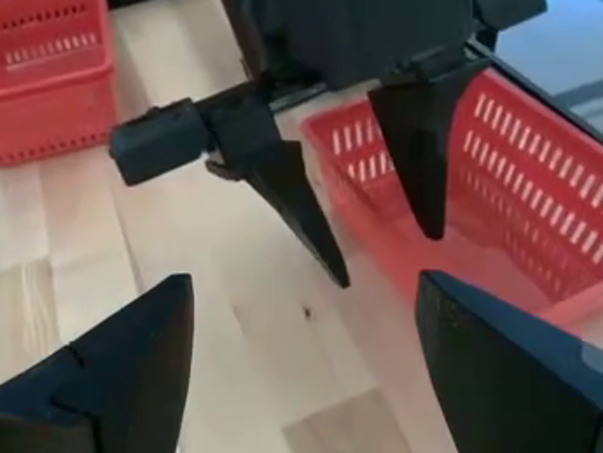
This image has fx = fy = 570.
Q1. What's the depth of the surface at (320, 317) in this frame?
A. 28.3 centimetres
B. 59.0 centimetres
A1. A

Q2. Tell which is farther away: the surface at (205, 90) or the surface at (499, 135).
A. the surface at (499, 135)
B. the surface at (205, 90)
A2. B

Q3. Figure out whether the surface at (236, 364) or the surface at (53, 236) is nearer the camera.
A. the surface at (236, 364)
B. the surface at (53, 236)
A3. A

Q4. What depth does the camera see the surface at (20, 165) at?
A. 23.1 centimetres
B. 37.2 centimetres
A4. B

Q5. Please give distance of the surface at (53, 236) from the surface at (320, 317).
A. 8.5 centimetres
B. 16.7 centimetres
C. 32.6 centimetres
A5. B

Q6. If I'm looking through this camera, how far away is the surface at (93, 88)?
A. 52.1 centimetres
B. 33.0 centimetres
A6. B

